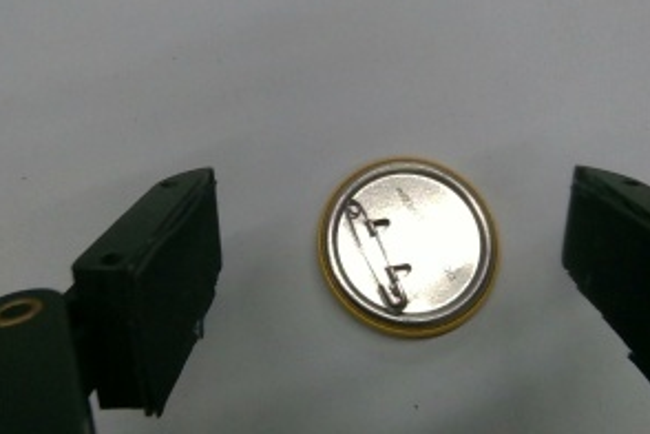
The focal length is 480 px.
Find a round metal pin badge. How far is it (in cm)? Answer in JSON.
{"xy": [407, 238], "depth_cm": 11.7}
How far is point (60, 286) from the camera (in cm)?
11.6
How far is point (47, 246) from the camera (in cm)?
12.0
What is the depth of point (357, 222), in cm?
11.9
